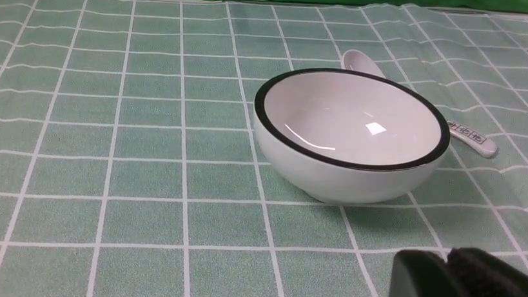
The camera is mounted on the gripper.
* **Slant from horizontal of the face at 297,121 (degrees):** 38
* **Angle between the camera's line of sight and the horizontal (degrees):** 34
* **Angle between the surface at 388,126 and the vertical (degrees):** 46
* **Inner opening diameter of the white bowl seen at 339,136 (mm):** 105
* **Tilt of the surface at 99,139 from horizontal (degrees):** 0
